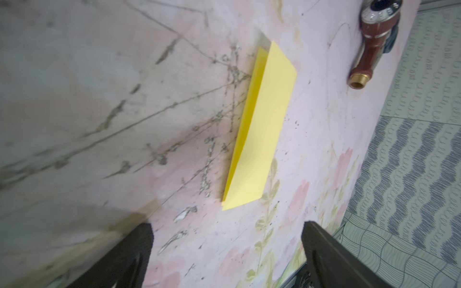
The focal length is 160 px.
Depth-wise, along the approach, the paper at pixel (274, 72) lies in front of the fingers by 3 inches.
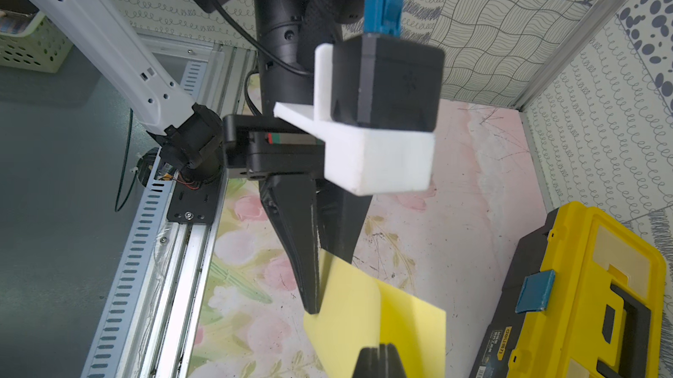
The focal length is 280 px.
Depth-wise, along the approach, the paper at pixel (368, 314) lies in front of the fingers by 1 inch.
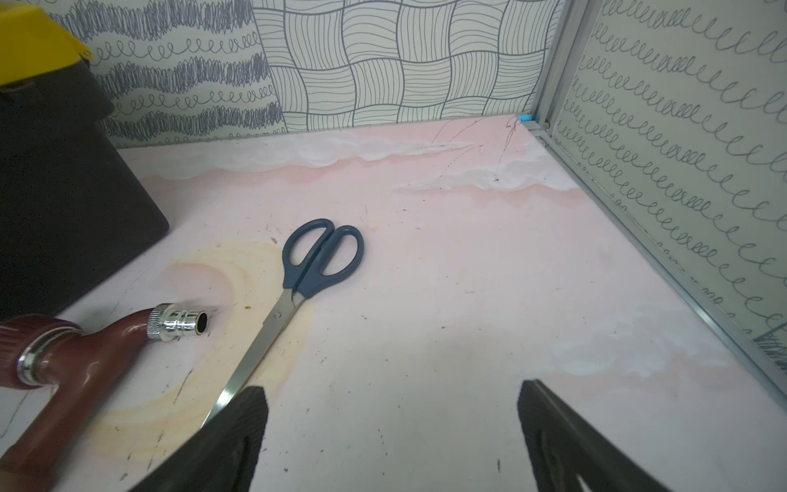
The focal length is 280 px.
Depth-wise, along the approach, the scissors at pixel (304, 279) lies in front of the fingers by 4 inches.
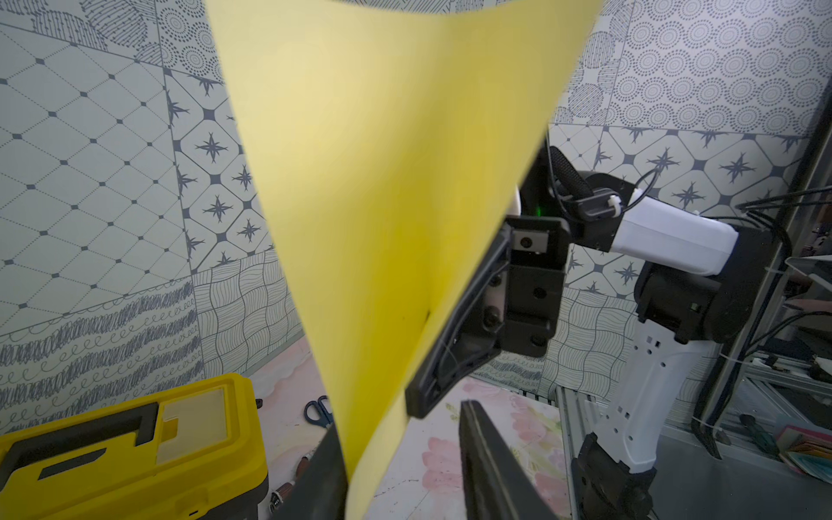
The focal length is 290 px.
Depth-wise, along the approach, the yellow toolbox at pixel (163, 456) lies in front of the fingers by 5 inches.
